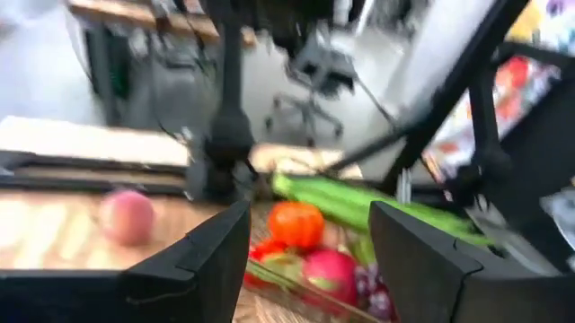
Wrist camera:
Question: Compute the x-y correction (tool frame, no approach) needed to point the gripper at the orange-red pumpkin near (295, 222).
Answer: left: 0 cm and down: 16 cm

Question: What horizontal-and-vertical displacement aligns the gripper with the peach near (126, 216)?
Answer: left: 25 cm and down: 16 cm

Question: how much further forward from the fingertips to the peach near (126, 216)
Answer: around 27 cm

